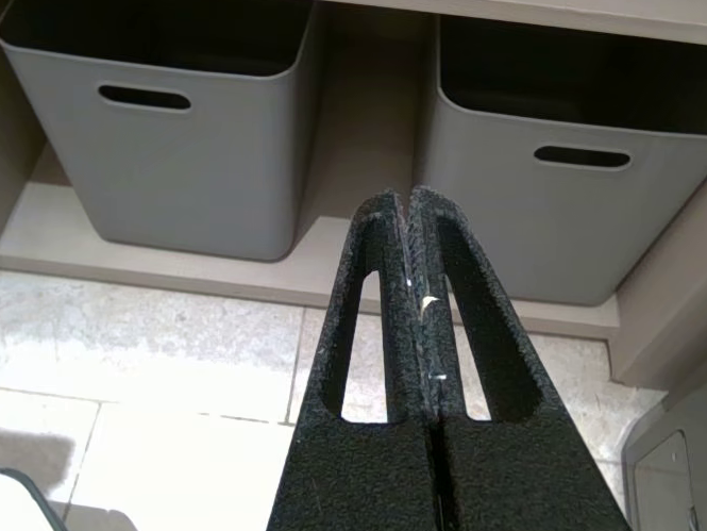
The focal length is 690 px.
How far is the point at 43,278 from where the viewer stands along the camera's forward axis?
2.719 feet

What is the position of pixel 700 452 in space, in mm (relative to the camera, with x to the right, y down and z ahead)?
(296, 159, 602)

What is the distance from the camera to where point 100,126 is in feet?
2.050

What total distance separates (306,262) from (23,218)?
34.2 cm

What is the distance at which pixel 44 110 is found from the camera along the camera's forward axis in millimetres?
618

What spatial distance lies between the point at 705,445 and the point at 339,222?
0.450 meters

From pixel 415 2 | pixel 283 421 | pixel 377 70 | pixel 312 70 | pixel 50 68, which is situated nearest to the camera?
pixel 415 2

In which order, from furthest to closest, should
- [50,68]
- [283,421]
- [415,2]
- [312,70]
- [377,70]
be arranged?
1. [377,70]
2. [283,421]
3. [312,70]
4. [50,68]
5. [415,2]

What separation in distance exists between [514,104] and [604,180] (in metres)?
0.288

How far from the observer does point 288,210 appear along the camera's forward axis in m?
0.736

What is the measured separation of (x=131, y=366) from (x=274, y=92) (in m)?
0.378

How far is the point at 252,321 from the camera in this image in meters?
0.821

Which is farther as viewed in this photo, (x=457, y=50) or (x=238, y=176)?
(x=457, y=50)

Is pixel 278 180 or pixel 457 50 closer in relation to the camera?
pixel 278 180

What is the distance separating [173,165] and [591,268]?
441mm

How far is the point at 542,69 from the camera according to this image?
0.834m

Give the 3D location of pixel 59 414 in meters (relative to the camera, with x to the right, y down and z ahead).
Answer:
(-0.314, 0.157, 0.743)

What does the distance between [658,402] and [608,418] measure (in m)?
0.063

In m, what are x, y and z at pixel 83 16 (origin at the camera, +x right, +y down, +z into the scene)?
(-0.269, -0.248, 0.676)

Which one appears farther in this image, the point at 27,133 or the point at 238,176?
the point at 27,133

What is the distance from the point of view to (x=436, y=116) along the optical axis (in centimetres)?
58.5

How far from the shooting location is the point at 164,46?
33.16 inches

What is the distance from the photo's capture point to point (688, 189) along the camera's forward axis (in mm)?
612
